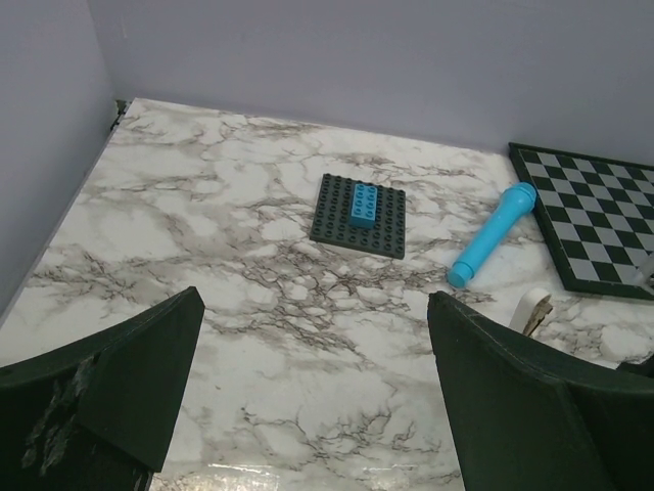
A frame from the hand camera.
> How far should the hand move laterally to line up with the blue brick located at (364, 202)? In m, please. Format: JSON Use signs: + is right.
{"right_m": 0.054}
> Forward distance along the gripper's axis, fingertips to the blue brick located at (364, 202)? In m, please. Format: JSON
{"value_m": 0.320}
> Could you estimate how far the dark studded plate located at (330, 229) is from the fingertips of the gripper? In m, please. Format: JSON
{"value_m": 0.388}
